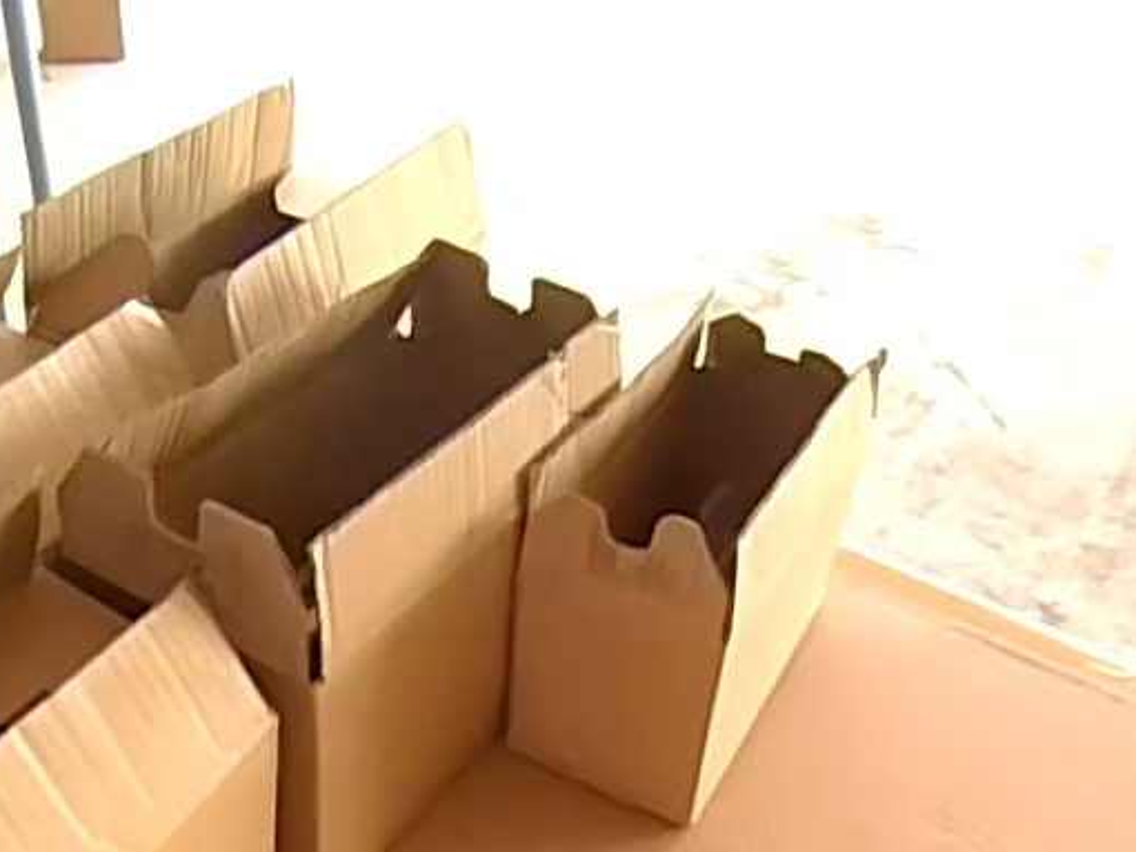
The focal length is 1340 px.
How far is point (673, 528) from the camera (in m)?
0.623
